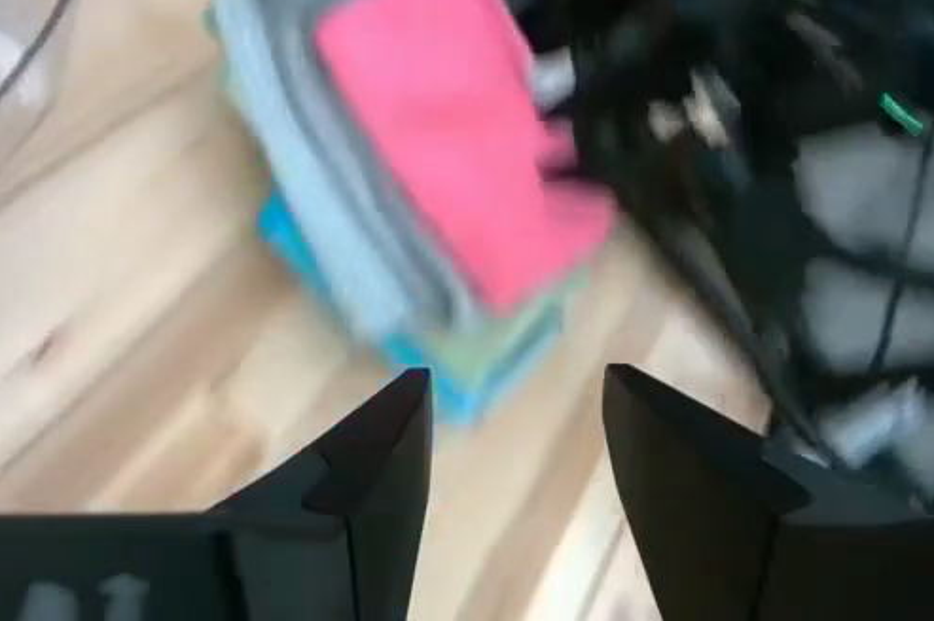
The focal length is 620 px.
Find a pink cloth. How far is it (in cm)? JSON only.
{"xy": [421, 42], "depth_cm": 27.9}
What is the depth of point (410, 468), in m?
0.082
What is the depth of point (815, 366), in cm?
49.8
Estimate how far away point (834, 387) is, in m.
0.489
